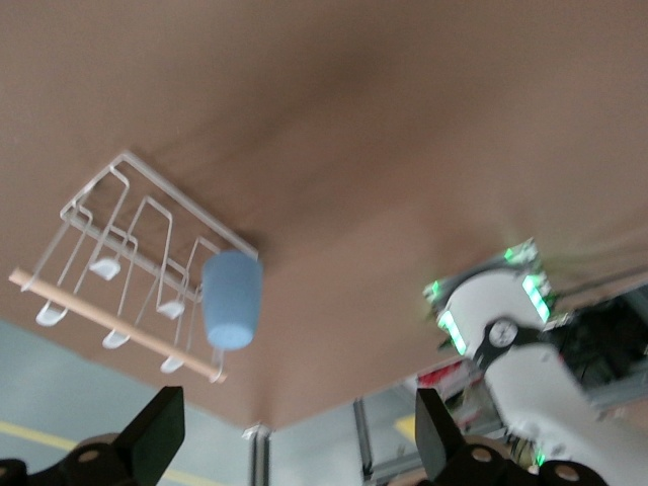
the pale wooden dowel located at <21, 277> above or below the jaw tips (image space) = above
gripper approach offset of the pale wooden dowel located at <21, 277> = 177 millimeters
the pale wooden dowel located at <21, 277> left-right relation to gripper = left
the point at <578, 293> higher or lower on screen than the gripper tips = higher
